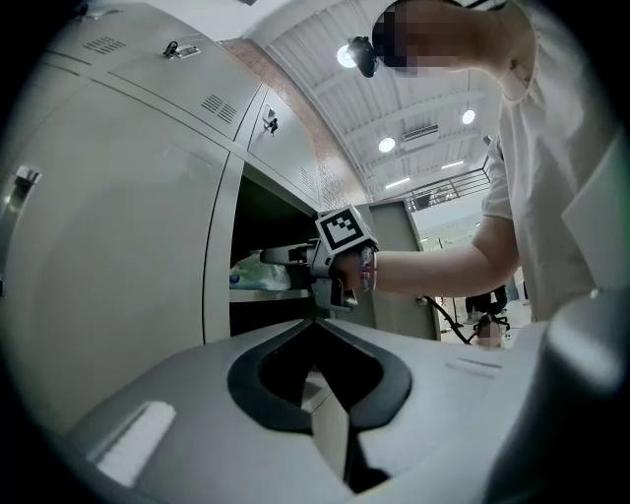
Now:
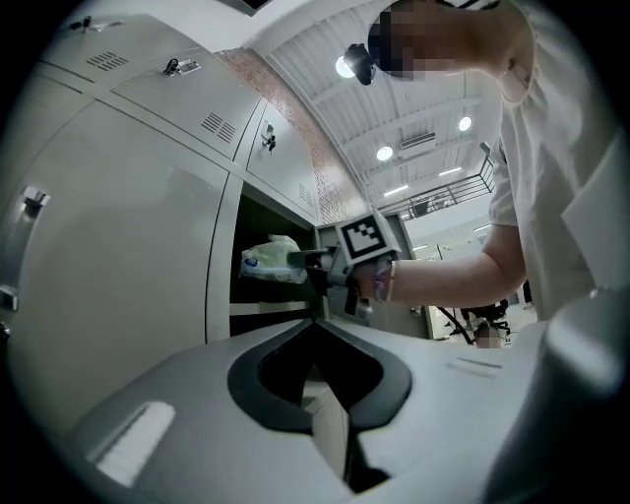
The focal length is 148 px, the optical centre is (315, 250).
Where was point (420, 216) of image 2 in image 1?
[422, 208]
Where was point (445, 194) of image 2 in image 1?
[447, 187]
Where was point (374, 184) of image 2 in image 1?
[376, 176]
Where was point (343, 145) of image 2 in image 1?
[344, 135]
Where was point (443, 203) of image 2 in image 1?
[445, 196]
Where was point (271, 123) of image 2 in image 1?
[272, 108]
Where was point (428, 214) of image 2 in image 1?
[430, 207]
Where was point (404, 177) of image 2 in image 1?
[406, 169]
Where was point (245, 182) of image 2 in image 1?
[246, 163]
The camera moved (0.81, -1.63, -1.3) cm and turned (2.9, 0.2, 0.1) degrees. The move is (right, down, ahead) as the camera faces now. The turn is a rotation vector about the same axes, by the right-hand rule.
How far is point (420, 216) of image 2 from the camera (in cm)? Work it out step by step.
Same point in image 1: (422, 208)
Lens distortion: too large to triangulate
Depth by eye ≈ 408.3 cm
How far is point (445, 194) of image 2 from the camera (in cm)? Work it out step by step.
Same point in image 1: (447, 187)
Lens distortion: too large to triangulate
Depth by eye ≈ 379.5 cm
